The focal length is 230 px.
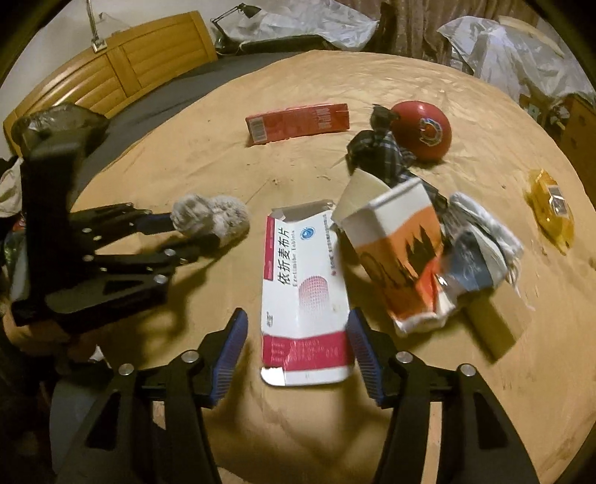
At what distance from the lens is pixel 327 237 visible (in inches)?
6.83

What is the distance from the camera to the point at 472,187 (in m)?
0.190

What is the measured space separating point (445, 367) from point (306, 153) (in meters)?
0.247

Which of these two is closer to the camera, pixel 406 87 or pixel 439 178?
pixel 439 178

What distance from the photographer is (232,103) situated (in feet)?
1.352

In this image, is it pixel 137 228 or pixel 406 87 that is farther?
pixel 406 87

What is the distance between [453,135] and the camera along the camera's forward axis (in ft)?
0.859

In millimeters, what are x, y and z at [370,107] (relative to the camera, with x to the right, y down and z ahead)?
(123, -248, 326)

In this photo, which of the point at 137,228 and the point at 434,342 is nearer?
the point at 434,342

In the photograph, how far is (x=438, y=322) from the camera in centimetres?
10.2

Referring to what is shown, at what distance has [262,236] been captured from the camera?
0.186 meters

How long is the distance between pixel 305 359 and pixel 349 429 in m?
0.053

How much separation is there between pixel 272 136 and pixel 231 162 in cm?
6.1

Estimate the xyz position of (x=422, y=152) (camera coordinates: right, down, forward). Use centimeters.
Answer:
(12.5, -9.9, 19.2)

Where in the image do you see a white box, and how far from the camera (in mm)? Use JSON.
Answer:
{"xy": [304, 286], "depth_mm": 155}

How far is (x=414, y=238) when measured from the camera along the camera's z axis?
10.6 centimetres

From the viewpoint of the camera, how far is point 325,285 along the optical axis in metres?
0.152

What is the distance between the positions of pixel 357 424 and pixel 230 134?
14.84 inches
